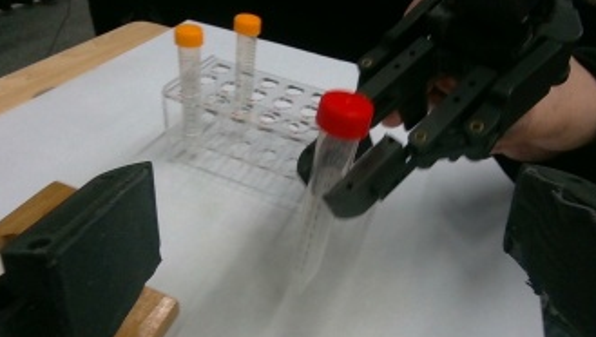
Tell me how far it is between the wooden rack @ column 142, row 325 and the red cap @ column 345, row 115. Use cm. About 16.9 centimetres apart.
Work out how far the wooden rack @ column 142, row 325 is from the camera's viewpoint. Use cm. Around 22.2 centimetres.
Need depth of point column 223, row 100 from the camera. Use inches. It's roughly 12.6 inches from the lens.
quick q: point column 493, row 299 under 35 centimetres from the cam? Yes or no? Yes
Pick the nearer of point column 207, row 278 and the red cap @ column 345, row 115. The red cap @ column 345, row 115, by the look of it.
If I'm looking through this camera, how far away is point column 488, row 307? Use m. I'd say 0.277 metres.
